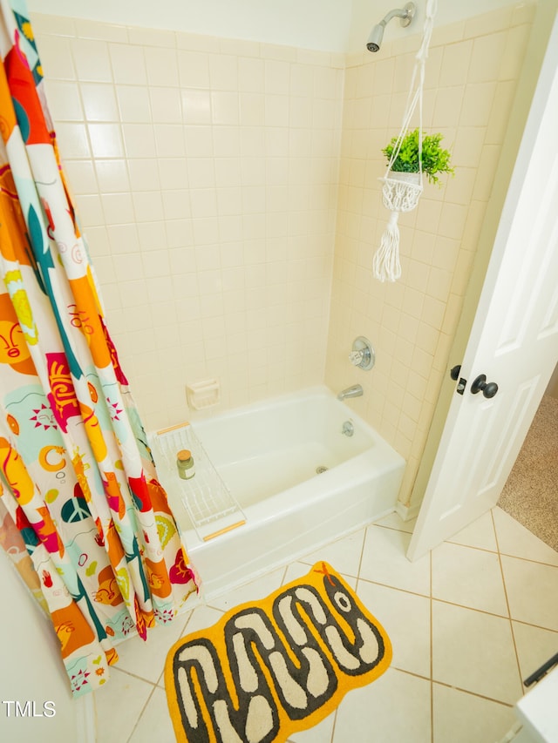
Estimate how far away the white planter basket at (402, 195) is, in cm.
109.5
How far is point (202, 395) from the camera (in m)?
1.92
